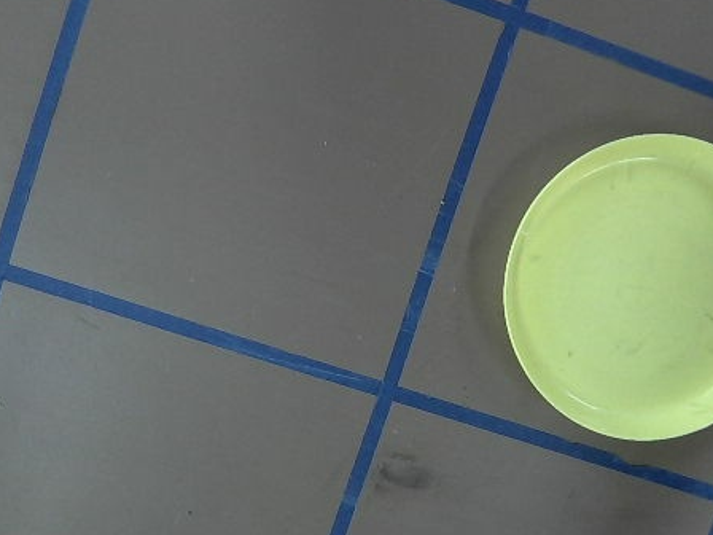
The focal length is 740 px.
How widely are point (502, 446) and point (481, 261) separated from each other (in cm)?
11.6

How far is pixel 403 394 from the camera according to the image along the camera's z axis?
0.449 m

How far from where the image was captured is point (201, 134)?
430 mm

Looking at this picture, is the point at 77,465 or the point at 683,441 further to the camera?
the point at 683,441

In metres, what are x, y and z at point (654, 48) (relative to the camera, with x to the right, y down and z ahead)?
(0.178, -0.131, 0.454)

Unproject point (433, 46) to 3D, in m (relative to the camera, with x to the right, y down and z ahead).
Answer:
(0.045, -0.129, 0.441)

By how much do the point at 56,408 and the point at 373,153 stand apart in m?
0.241

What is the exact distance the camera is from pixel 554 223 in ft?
1.472

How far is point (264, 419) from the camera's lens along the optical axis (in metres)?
0.441

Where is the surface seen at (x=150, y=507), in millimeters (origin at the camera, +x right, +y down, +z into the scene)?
(-125, 145, 436)

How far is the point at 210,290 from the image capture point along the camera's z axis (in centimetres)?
43.4

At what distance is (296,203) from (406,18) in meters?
0.125

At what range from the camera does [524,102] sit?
0.448m

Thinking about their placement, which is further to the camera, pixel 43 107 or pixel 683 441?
pixel 683 441

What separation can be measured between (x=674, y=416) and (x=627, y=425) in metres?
0.030

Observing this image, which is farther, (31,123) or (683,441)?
(683,441)

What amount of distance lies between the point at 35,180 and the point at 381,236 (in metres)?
0.203

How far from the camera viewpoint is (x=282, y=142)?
43.4cm

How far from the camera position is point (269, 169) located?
0.434 metres

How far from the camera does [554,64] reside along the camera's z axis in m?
0.448

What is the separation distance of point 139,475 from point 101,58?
24.5cm
